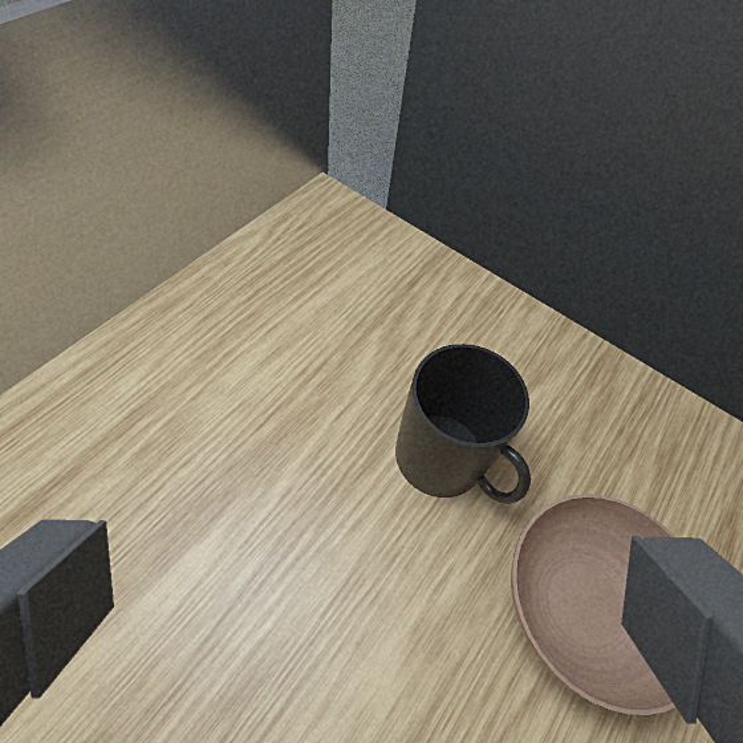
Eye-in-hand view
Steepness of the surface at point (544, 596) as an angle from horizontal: 7 deg
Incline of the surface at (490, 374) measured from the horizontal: 90 deg
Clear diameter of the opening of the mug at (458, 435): 3.5in
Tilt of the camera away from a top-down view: 33 deg
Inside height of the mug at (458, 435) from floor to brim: 4.8in
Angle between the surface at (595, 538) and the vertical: 50 deg
